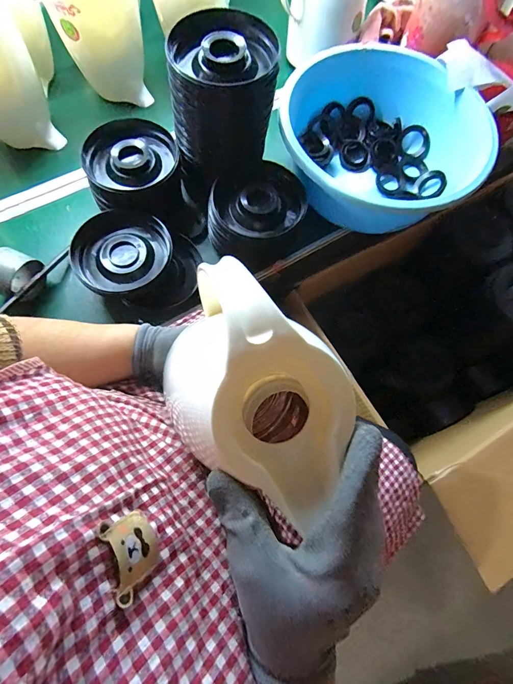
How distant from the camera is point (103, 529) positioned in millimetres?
195

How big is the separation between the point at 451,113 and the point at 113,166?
63.8 cm

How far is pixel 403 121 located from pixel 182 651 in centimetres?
89.9

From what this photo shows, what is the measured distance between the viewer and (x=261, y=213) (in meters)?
0.568

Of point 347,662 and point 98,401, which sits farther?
point 347,662

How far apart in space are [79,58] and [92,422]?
2.583 feet

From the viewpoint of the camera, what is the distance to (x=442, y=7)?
0.657 metres

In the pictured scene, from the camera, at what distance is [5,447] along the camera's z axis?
210mm

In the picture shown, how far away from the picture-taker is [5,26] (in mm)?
548

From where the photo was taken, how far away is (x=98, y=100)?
0.805 meters

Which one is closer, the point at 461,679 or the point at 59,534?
the point at 59,534

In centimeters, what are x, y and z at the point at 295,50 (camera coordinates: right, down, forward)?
(8.8, -66.9, 78.6)

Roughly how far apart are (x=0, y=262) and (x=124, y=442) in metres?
0.440

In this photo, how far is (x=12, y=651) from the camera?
0.138 meters

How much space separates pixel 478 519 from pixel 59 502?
65.9cm

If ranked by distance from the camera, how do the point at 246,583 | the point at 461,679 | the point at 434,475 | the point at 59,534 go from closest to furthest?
the point at 59,534 < the point at 246,583 < the point at 434,475 < the point at 461,679

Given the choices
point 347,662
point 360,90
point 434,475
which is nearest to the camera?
point 434,475

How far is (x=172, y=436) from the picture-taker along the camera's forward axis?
1.042ft

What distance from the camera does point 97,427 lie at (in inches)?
10.12

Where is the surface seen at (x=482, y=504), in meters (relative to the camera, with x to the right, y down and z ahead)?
(0.388, 0.279, 0.587)

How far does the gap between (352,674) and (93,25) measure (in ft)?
6.754

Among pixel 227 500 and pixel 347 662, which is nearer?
pixel 227 500

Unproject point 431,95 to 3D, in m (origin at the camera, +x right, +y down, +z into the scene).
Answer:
(0.344, -0.484, 0.672)
